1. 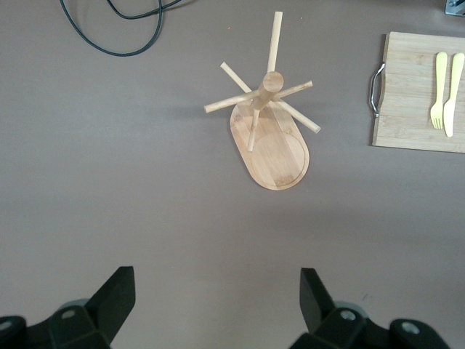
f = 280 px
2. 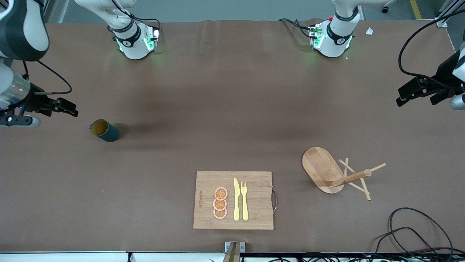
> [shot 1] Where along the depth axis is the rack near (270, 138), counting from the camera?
roughly 0.613 metres
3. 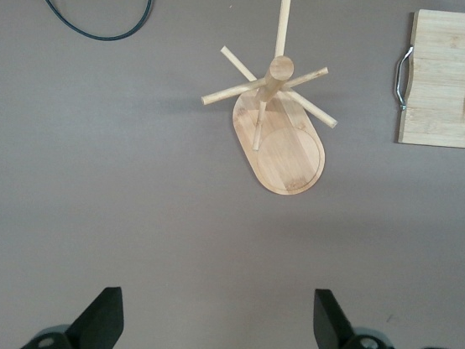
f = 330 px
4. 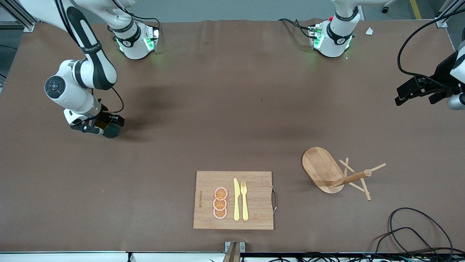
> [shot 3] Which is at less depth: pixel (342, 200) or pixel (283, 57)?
pixel (283, 57)
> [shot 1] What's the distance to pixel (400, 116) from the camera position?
roughly 0.607 metres
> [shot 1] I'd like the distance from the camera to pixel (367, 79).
roughly 0.613 metres
